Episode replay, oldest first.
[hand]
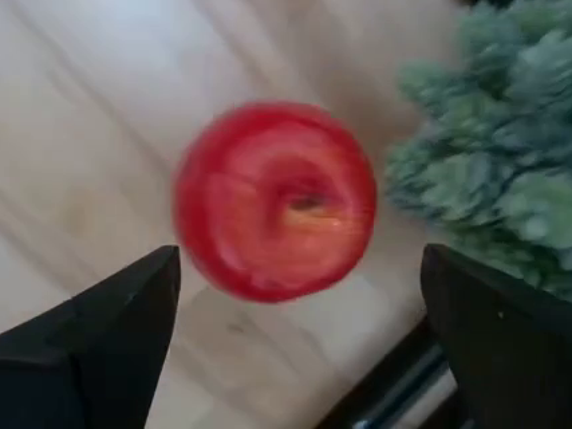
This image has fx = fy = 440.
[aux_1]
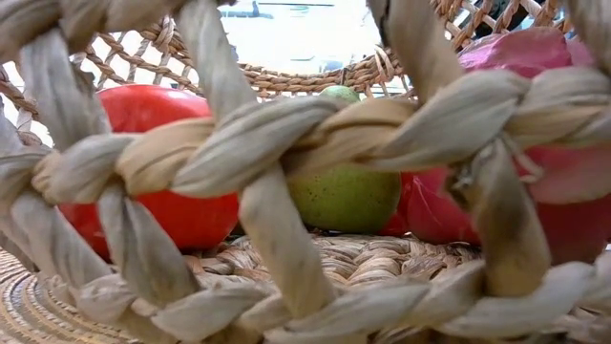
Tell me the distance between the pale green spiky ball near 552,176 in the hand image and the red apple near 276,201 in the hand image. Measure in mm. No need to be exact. 83
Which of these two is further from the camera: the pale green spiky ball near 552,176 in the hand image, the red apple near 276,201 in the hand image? red apple
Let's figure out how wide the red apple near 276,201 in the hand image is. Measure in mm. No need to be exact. 75
